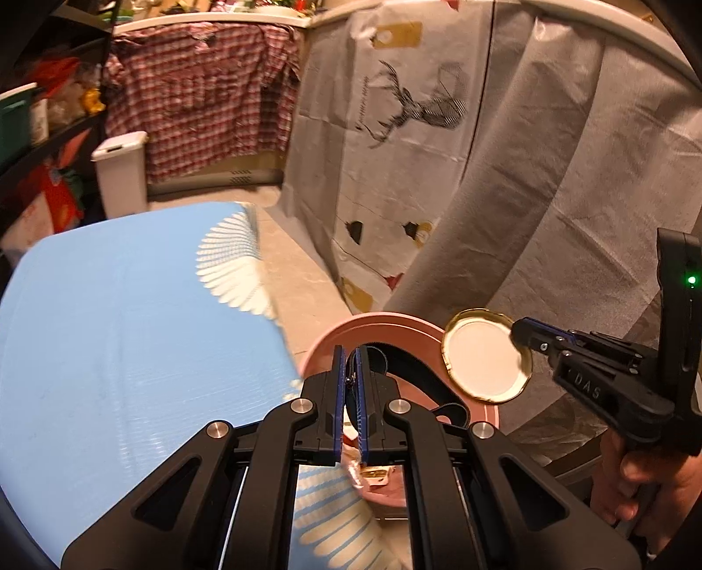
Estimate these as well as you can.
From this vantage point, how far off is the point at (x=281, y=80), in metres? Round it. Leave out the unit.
0.83
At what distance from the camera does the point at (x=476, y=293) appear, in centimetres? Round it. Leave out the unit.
38
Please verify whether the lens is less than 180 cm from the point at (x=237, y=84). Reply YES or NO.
YES
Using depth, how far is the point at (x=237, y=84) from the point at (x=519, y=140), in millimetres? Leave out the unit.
1027
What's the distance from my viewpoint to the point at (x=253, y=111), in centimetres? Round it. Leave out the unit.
87
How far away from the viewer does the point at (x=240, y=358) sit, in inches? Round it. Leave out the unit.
9
